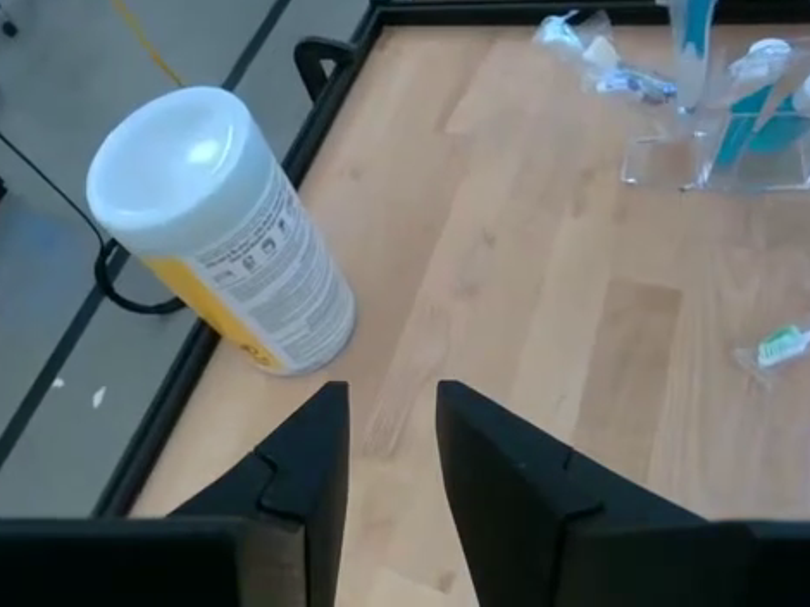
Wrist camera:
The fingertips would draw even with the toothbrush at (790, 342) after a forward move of 23.0 cm.
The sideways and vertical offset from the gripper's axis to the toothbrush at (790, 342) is 28.1 cm right and 9.0 cm down.
